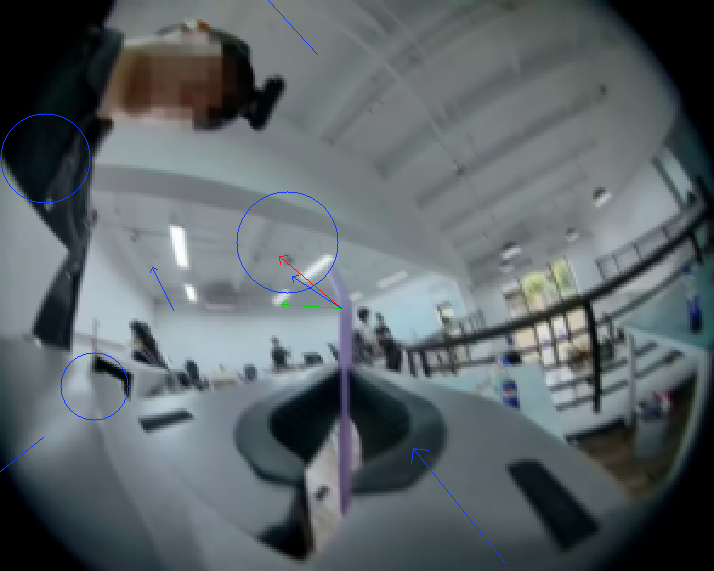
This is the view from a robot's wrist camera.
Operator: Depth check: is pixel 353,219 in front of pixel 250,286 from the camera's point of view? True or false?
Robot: True.
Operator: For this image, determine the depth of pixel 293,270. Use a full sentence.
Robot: Seen from the camera, pixel 293,270 lies at a depth of 5.51 m.
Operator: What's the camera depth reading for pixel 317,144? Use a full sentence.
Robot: The distance from the camera to pixel 317,144 is 1.66 m.
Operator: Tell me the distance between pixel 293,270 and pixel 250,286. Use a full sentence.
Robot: Pixel 250,286 lies at a distance from pixel 293,270 of about 2.00 m.
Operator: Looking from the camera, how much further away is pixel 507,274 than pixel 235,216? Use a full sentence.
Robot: The depth of pixel 507,274 exceeds that of pixel 235,216 by 3.00 m.
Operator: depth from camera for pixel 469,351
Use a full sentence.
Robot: Along the camera's viewing axis, pixel 469,351 is 3.37 m out.
